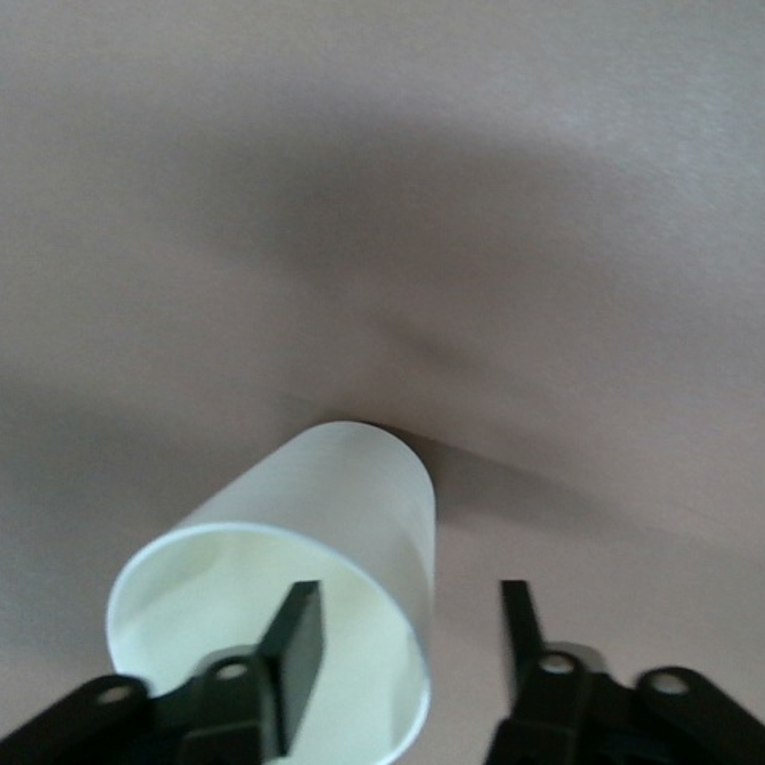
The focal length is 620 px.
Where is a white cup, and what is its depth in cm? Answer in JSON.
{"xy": [335, 509], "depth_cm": 14.5}
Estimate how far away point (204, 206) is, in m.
0.183
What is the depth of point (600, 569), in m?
0.210
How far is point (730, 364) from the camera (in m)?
0.182
